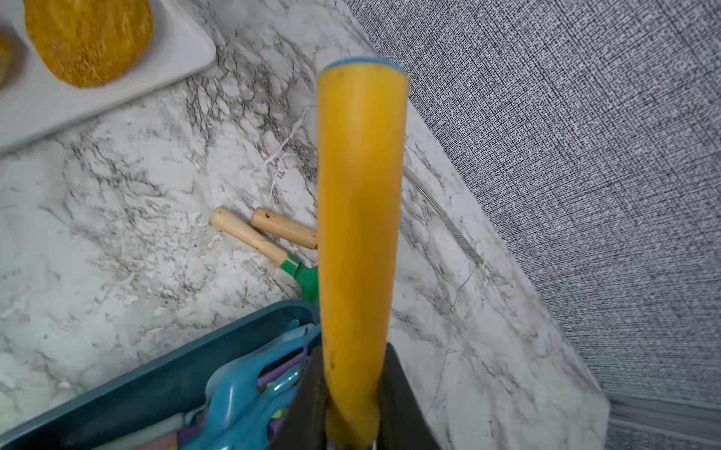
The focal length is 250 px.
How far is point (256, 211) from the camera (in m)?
0.30
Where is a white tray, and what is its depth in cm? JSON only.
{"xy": [71, 102], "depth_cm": 26.0}
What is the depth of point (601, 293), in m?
0.47
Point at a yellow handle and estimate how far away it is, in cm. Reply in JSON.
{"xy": [361, 88], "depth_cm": 5.3}
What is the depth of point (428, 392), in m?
0.34
